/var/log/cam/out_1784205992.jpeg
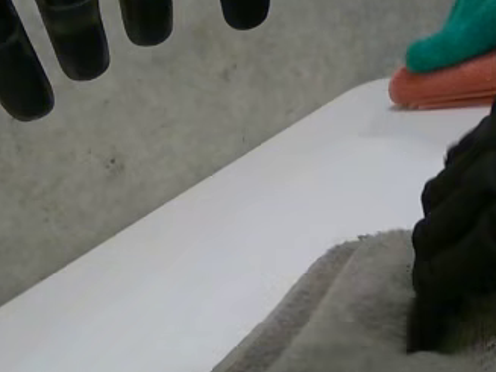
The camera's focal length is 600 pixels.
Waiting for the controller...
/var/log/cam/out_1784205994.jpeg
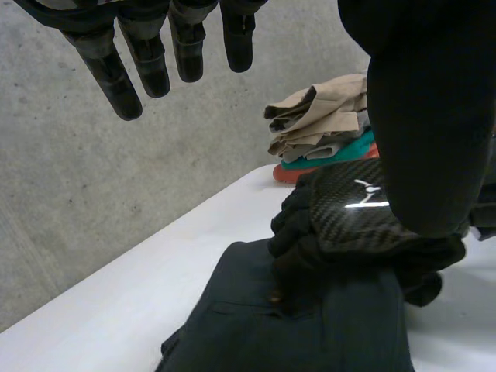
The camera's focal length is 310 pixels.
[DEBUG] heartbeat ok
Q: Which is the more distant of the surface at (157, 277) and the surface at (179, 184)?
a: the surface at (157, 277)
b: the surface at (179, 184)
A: b
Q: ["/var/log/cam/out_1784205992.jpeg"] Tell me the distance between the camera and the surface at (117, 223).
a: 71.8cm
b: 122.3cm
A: a
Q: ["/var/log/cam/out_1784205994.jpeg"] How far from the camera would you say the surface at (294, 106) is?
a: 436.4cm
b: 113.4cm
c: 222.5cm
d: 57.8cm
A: d
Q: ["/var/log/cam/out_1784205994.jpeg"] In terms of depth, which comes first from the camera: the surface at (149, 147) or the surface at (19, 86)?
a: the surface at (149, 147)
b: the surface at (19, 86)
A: b
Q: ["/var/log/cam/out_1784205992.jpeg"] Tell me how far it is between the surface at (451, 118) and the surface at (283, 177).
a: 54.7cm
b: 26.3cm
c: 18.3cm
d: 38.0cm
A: c
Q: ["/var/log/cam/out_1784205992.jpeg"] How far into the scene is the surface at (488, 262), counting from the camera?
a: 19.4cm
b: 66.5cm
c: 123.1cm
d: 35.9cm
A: a
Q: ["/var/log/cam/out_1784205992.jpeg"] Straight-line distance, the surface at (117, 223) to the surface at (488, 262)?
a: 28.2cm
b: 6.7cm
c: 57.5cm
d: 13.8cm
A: c
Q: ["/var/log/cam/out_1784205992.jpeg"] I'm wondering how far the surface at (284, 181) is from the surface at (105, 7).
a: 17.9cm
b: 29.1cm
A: b
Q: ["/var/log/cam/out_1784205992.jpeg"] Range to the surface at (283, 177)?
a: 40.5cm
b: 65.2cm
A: b
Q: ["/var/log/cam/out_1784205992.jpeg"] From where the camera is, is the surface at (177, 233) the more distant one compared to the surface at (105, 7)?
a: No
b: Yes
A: a
